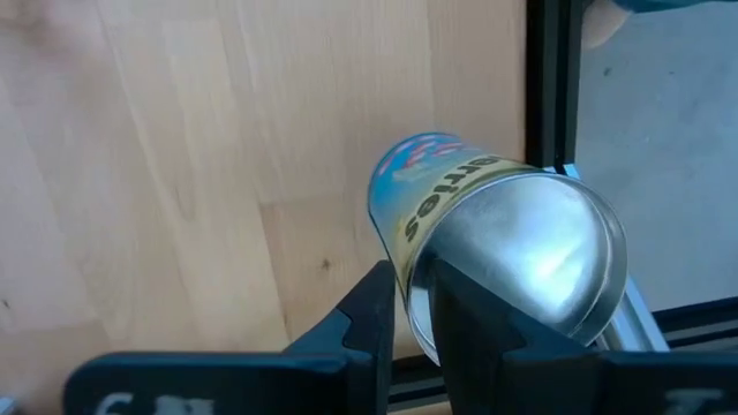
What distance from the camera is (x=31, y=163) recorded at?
17.4 cm

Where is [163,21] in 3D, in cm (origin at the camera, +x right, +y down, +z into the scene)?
(-9.3, -8.4, 16.4)

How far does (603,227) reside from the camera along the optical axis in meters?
0.12

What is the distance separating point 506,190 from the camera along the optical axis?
111 mm

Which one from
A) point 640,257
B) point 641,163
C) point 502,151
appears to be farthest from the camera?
point 640,257

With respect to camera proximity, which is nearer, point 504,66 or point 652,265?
point 504,66

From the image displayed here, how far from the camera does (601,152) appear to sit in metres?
0.69

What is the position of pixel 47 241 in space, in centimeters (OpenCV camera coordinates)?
(-16.4, 1.5, 18.6)

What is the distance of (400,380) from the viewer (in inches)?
9.29

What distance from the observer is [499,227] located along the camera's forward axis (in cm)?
11.3

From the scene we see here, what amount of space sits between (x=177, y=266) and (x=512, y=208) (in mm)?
174

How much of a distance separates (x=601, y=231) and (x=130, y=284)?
221 millimetres

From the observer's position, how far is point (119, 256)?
0.19 meters

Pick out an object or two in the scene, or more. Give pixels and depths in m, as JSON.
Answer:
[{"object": "can", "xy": [496, 249], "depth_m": 0.114}]

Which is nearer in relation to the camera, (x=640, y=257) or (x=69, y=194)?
(x=69, y=194)

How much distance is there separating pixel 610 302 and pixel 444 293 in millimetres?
71

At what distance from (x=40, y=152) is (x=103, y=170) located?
27 mm

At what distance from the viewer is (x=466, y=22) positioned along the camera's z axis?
18.3cm
